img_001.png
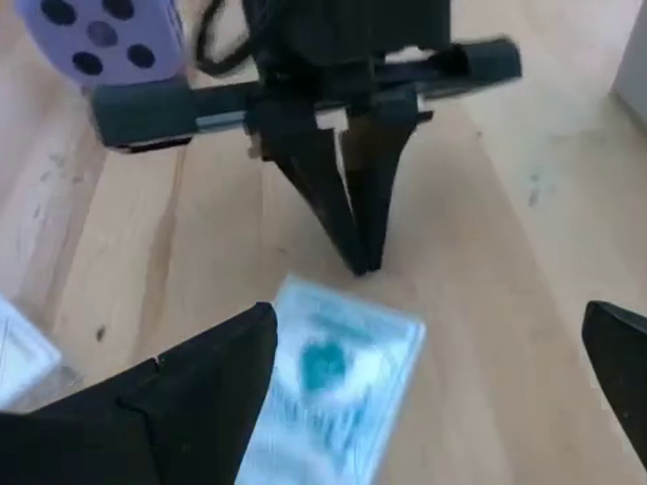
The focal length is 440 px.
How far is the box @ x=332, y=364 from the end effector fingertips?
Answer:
approx. 3.7 in
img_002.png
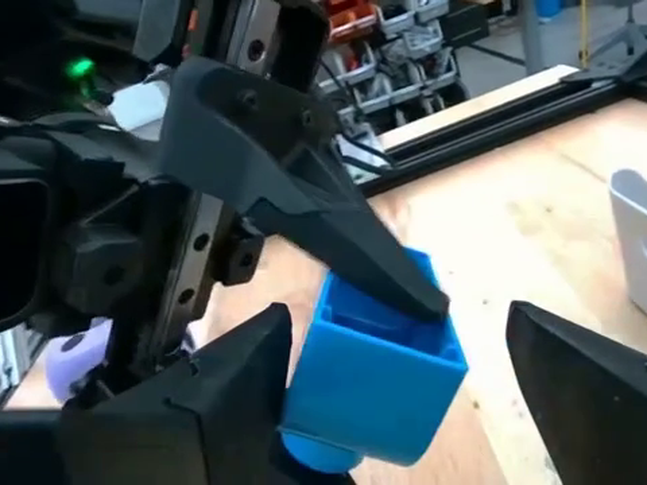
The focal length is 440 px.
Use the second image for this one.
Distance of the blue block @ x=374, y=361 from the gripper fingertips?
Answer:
approx. 0.8 in
